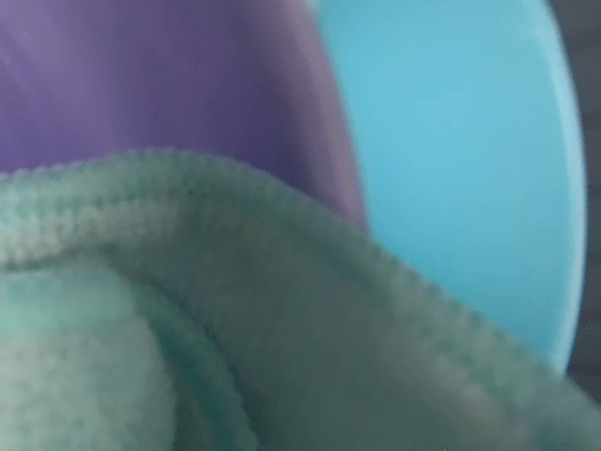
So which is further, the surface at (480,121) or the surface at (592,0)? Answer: surface at (592,0)
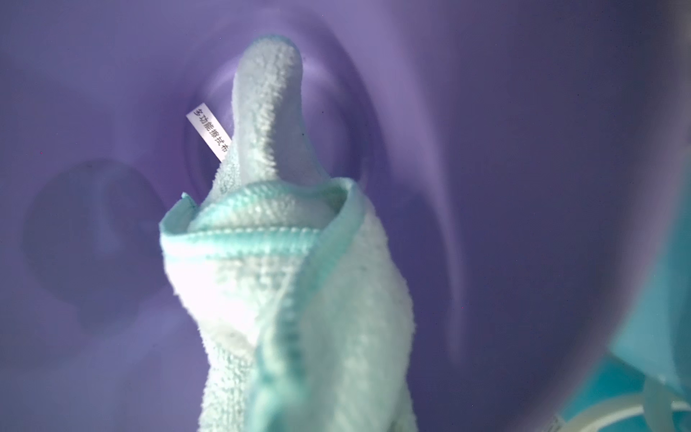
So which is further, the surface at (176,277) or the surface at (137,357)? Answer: surface at (137,357)
